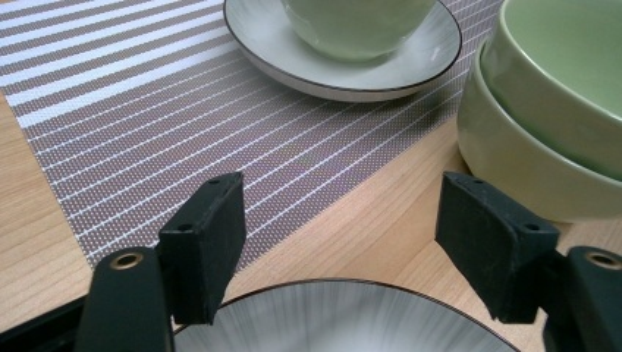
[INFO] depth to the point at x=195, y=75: 231 millimetres
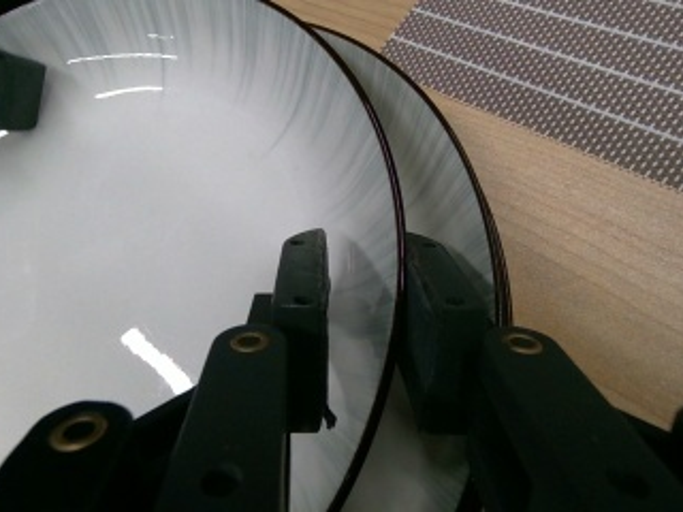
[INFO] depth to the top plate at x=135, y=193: 161 millimetres
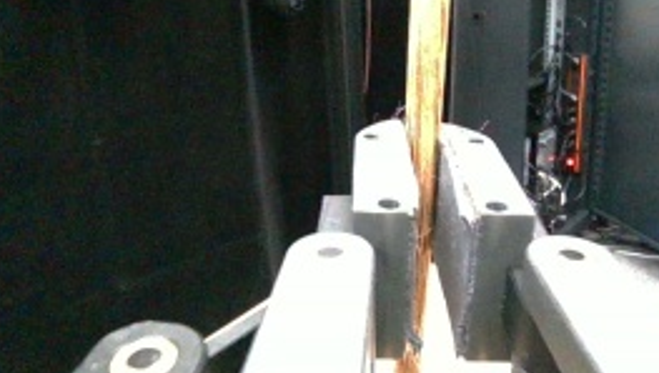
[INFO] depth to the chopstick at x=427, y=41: 93 millimetres
